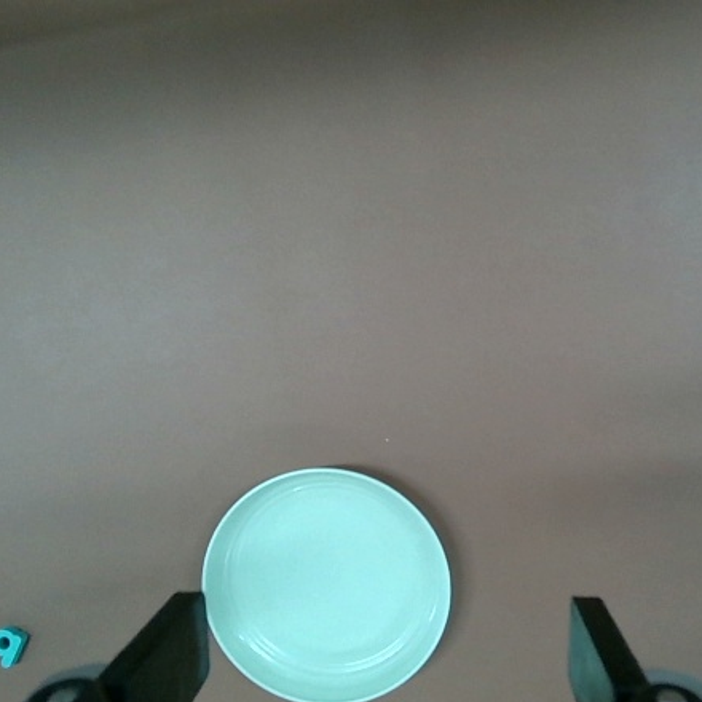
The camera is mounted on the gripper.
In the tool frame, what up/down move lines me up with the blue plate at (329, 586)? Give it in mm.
down: 147 millimetres
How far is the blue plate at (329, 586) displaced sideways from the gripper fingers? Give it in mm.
left: 74 millimetres
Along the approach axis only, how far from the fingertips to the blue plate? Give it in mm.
335 millimetres
